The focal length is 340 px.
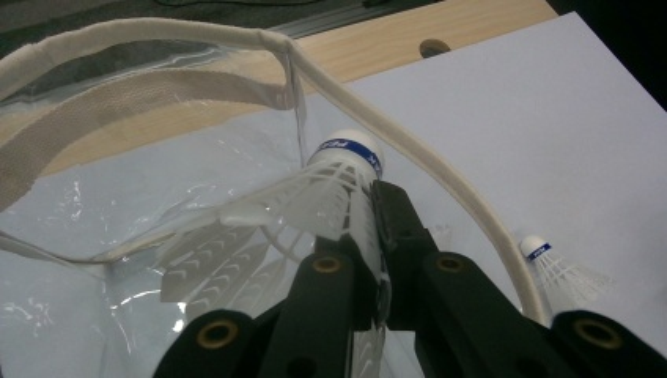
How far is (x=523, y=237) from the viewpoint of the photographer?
14.75 inches

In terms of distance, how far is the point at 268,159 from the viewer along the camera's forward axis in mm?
366

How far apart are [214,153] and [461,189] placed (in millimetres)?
280

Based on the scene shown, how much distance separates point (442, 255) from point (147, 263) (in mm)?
311

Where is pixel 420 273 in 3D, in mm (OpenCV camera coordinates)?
(19, 18, 72)

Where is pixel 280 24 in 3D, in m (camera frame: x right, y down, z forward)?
(-0.198, -0.629, 1.302)

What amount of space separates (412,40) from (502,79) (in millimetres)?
136

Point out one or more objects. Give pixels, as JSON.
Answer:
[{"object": "shuttlecock", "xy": [331, 196]}]

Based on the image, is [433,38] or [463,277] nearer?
[463,277]

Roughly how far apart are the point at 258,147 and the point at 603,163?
1.405 feet

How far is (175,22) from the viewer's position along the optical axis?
15.4 cm

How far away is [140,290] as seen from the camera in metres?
0.303

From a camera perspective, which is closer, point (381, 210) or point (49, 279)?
point (381, 210)

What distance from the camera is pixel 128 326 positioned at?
0.955 feet

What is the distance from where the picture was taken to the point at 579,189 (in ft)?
1.339

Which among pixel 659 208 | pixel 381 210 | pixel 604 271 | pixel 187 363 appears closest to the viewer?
pixel 187 363

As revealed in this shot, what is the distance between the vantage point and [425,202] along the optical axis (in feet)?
1.225

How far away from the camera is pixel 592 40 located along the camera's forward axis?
514 mm
